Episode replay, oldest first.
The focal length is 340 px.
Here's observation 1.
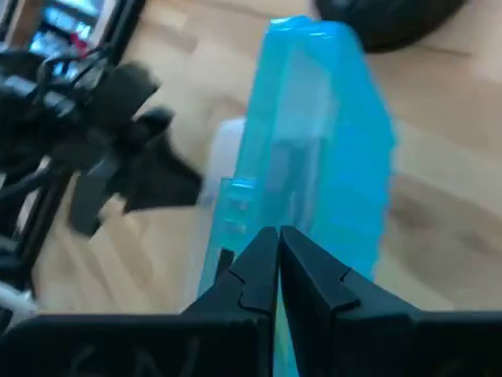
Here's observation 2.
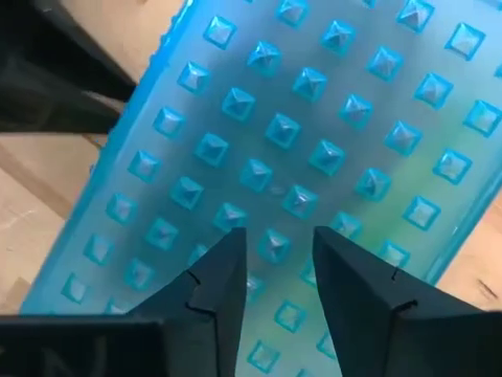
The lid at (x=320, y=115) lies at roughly 109 millimeters from the camera.
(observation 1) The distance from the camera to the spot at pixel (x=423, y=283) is 212 millimeters.
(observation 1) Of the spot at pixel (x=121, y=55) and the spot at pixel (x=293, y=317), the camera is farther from the spot at pixel (x=121, y=55).
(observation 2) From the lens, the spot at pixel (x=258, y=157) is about 114 millimeters away.
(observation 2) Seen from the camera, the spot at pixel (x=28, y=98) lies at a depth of 118 millimeters.
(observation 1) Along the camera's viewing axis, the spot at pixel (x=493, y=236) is 193 millimeters out.
